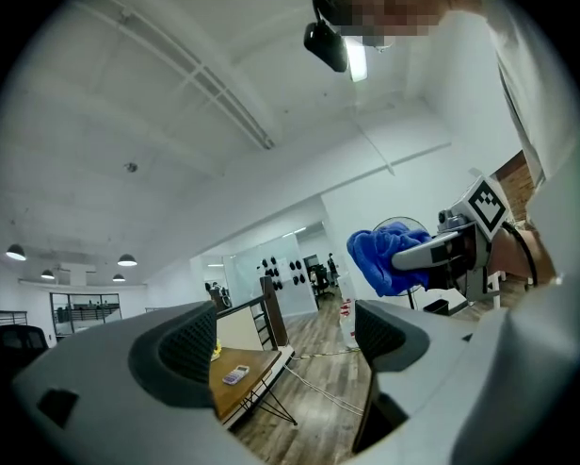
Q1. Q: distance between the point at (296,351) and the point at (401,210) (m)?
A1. 2.57

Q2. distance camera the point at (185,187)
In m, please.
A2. 2.80

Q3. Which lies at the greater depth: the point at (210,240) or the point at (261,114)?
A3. point at (210,240)

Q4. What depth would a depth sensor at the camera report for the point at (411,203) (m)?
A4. 1.45

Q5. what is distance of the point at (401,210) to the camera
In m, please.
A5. 1.50

